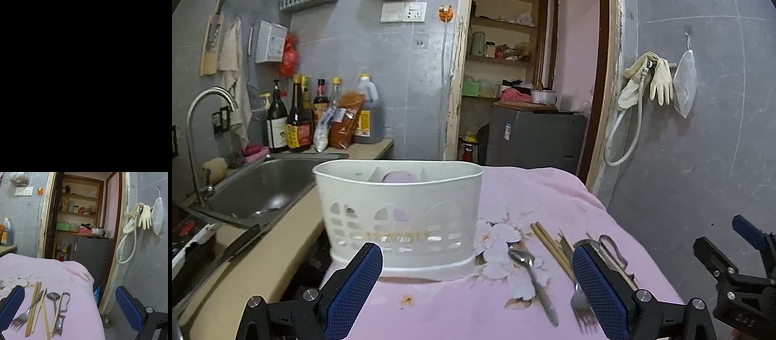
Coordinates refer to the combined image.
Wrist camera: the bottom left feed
Q: How big is the depth gap between point (127, 289) and the fork located at (25, 315)? Use cm. Answer in a sentence.
A: In this image, point (127, 289) is behind the fork located at (25, 315) by roughly 74.4 cm.
Q: farther from camera: point (40, 177) or the metal peeler located at (63, 308)? Answer in a sentence.
A: Of the pair point (40, 177) and the metal peeler located at (63, 308), the one farther out is point (40, 177).
Q: Of point (64, 230) and point (26, 191), which has the smaller depth? Answer in a sentence.
A: In this photo, of point (64, 230) and point (26, 191), the one closer to the camera is point (26, 191).
Q: Is point (120, 263) farther from the camera than point (68, 335)? Reply YES or NO.
A: YES
